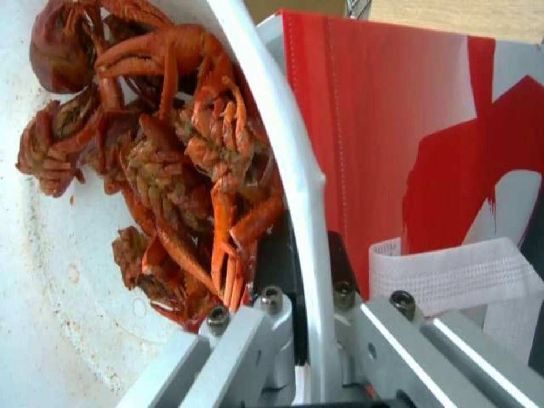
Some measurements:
From the lens, the bag at (391, 114) is about 175mm away.
Judging by eye, the surface at (328, 39) is 152mm from the camera.
Of the pair the surface at (215, 85) and the surface at (332, 32), the one farther out is the surface at (332, 32).
Measured from the camera, the closer of the surface at (448, 76) and the surface at (259, 234) is the surface at (259, 234).
Relative to the camera, the surface at (230, 233) sits at a depth of 125mm.
The 3D distance between the surface at (215, 85) and the bag at (391, 114) comes to 114mm.
In this image, the depth of the surface at (257, 173) is roughly 127mm.
